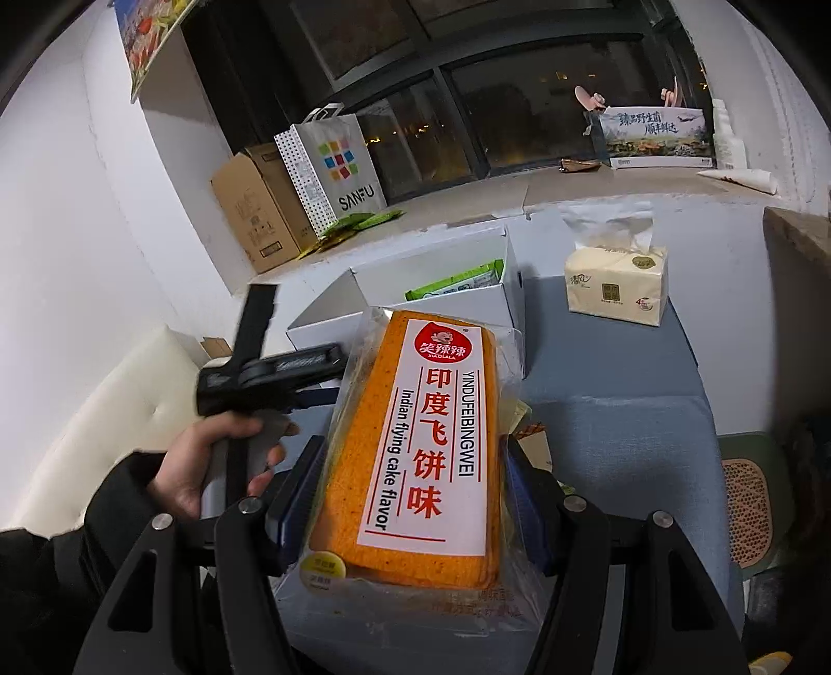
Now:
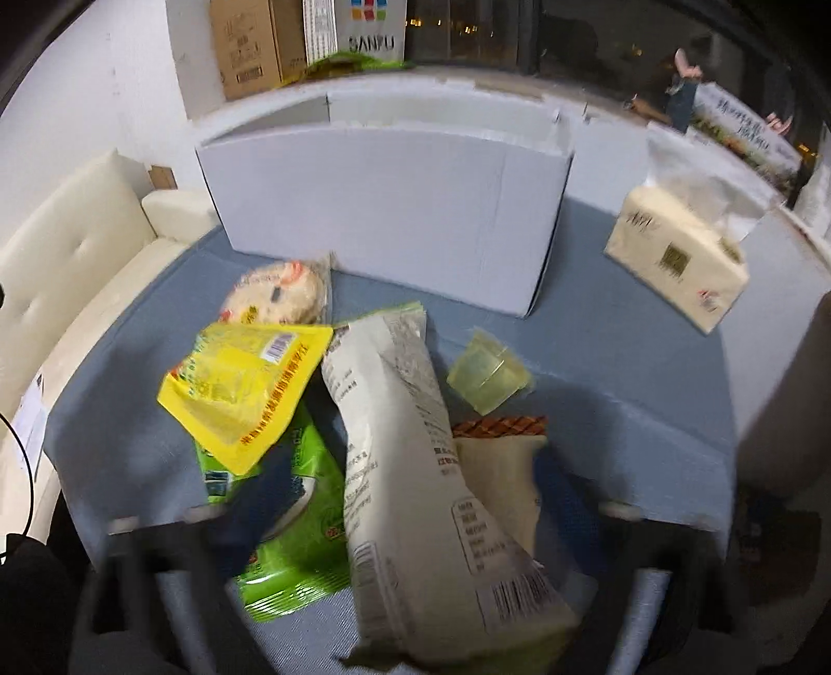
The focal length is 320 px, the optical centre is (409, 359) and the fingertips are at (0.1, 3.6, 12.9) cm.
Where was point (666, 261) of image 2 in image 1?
[606, 296]
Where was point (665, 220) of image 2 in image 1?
[593, 270]
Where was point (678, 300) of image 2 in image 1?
[627, 315]
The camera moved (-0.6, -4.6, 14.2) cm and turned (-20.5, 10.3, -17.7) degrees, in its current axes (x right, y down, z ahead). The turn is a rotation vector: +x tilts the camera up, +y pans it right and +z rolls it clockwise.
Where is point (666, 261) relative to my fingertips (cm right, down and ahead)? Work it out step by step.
Same point in image 1: (606, 296)
Lens distortion: too large to triangulate
Depth by eye: about 20.0 cm
Right of the camera: about 22.2 cm
Down from the camera: about -8.4 cm
Offset = (right, down, depth) - fingertips = (22.2, -8.4, 20.0) - (0.1, 3.6, 12.9) = (22.1, -12.0, 7.1) cm
Would the fingertips close on that exact spot? no
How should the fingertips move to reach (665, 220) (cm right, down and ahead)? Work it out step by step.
Same point in image 1: (593, 270)
Lens distortion: too large to triangulate
Depth by eye: about 18.1 cm
Right of the camera: about 21.1 cm
Down from the camera: about -11.4 cm
Offset = (right, down, depth) - fingertips = (21.1, -11.4, 18.1) - (0.1, 3.6, 12.9) = (21.0, -15.0, 5.2) cm
Would the fingertips close on that exact spot? no
